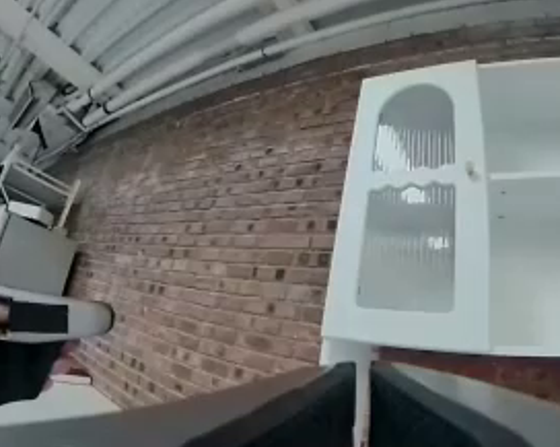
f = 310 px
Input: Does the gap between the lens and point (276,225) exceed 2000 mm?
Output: no
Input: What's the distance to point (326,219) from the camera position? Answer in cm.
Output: Depth: 107.6 cm.
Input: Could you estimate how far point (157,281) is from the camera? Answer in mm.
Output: Estimated at 1521 mm.
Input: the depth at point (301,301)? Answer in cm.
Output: About 101.1 cm.
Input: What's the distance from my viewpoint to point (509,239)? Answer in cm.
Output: Roughly 63.1 cm from the viewpoint.
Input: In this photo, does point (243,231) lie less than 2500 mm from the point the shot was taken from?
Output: yes
